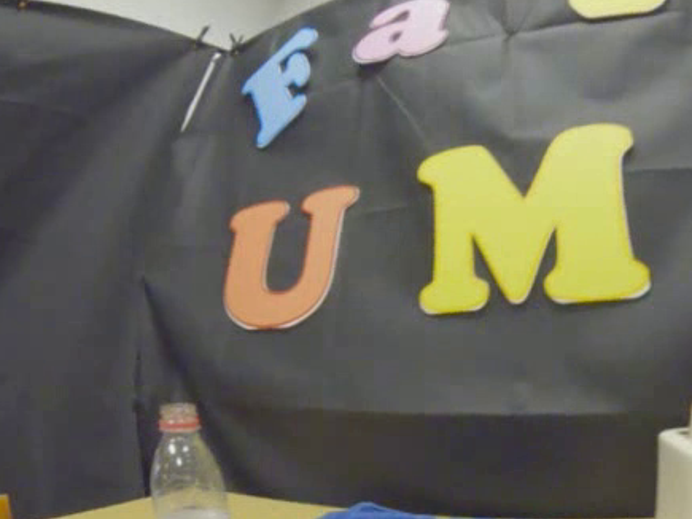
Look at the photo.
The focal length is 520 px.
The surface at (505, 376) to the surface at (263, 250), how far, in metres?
0.602 metres

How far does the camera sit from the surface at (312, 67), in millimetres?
1236 millimetres

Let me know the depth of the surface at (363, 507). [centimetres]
66.6 centimetres

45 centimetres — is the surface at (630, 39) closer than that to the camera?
no

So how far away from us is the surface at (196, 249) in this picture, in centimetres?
120.5 centimetres

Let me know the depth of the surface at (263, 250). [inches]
42.1 inches

